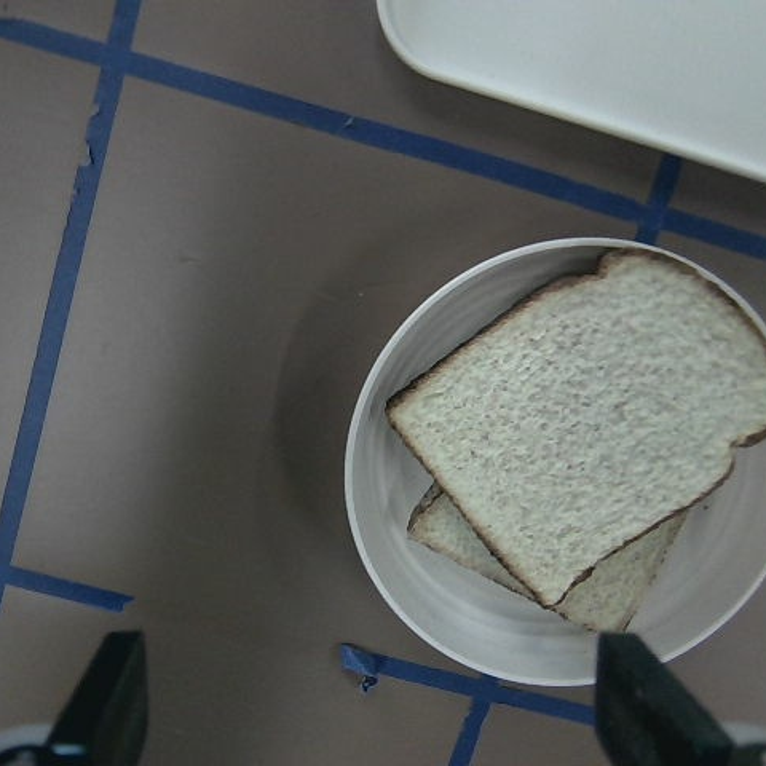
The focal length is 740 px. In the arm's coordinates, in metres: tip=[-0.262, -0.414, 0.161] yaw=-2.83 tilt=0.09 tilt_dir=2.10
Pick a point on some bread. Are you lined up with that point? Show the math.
Bread: at (596, 410)
Spot straight below the gripper: (328, 440)
Gap right in the image ~ 0.108 m
Gap up in the image ~ 0.019 m
Image right, in the arm's axes = (cos(yaw), sin(yaw)) = (cos(-2.83), sin(-2.83)) = (-0.952, -0.307)
Image up, in the arm's axes = (-sin(yaw), cos(yaw)) = (0.307, -0.952)
Move = gap right * image right + gap up * image up = 0.108 * (-0.952, -0.307) + 0.019 * (0.307, -0.952) = (-0.097, -0.051) m
Target = tip + move = (-0.262, -0.414) + (-0.097, -0.051) = (-0.359, -0.465) m
Distance to move = sqrt((-0.097)**2 + (-0.051)**2) = 0.110 m
Lined up (within 0.02 m)? 0.110 >= 0.02, so no
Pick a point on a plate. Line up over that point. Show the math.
Plate: at (492, 631)
Spot straight below the gripper: (328, 440)
Gap right in the image ~ 0.073 m
Gap up in the image ~ -0.086 m
Image right, in the arm's axes = (cos(yaw), sin(yaw)) = (cos(-2.83), sin(-2.83)) = (-0.952, -0.307)
Image up, in the arm's axes = (-sin(yaw), cos(yaw)) = (0.307, -0.952)
Move = gap right * image right + gap up * image up = 0.073 * (-0.952, -0.307) + (-0.086) * (0.307, -0.952) = (-0.096, 0.059) m
Target = tip + move = (-0.262, -0.414) + (-0.096, 0.059) = (-0.358, -0.355) m
Distance to move = sqrt((-0.096)**2 + 0.059**2) = 0.113 m
Lined up before the move (within 0.02 m)? 0.113 >= 0.02, so no
